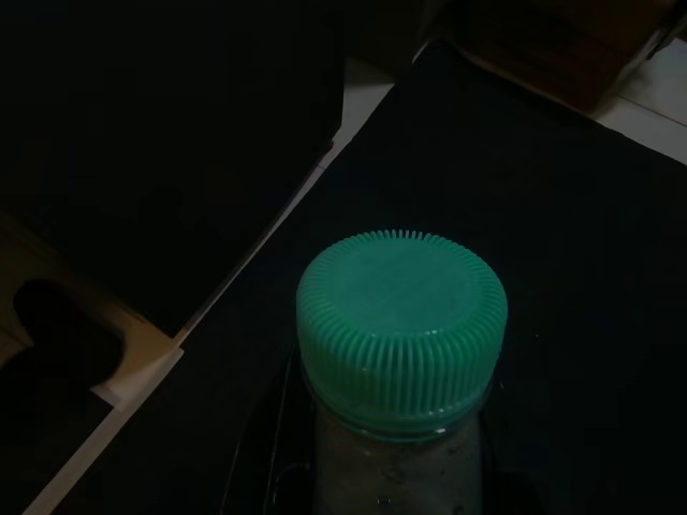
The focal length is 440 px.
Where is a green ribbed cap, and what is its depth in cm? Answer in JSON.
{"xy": [402, 310], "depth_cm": 6.5}
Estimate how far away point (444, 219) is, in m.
0.68
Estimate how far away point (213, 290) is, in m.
0.59
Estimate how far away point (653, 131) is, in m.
0.82
